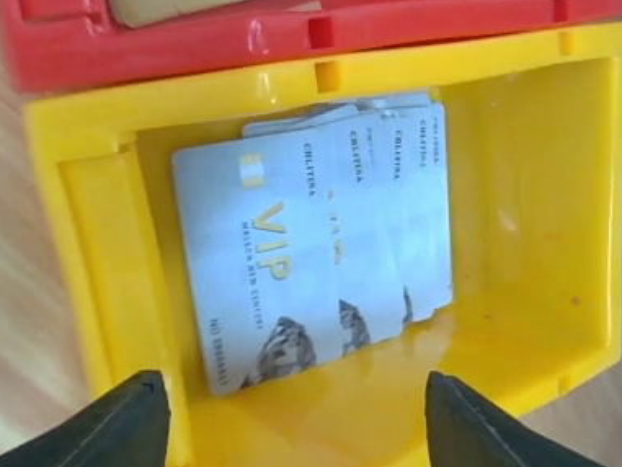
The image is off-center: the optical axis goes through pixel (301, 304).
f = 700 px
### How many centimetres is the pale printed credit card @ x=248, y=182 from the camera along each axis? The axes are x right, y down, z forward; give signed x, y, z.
(-1.7, -4.1, 23.3)

